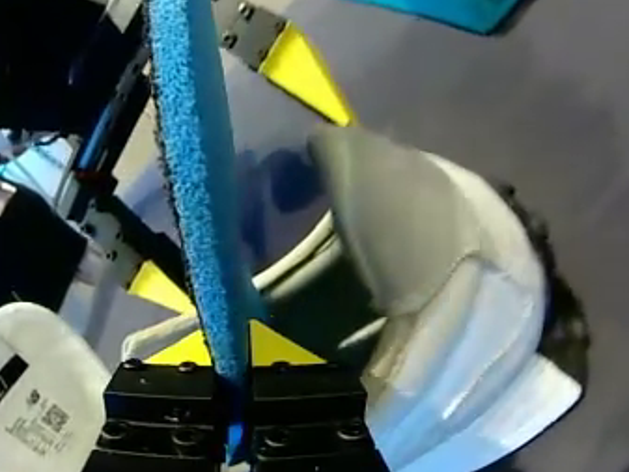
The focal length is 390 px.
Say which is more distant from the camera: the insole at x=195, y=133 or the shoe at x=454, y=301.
the shoe
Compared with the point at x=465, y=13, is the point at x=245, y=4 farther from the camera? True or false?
false
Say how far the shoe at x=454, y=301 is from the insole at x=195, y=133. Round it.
6 cm
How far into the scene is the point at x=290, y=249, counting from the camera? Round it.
29 cm
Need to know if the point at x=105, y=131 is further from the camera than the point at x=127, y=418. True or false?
true
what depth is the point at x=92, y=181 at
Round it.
16 cm
